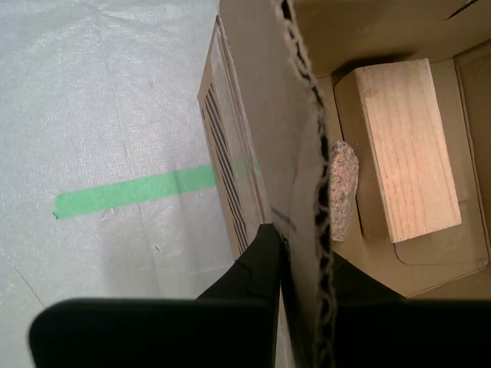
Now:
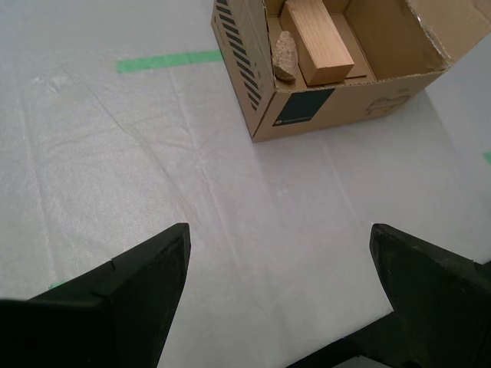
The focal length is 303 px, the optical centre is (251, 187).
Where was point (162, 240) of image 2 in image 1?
on the gripper
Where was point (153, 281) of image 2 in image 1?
on the gripper
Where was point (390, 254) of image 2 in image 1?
on the gripper
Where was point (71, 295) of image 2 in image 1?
on the gripper
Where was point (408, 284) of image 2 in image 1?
on the gripper
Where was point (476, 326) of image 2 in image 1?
on the gripper
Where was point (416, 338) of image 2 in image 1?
on the gripper
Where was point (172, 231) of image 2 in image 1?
on the gripper
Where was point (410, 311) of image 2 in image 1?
on the gripper
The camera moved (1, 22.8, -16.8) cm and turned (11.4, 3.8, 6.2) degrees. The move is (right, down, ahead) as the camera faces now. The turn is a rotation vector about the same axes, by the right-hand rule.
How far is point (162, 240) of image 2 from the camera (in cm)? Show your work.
In image 1: it moves with the camera, so can't triangulate
Estimated depth ≈ 8.7 cm
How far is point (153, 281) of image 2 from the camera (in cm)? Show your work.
In image 1: it moves with the camera, so can't triangulate
Estimated depth ≈ 7.5 cm
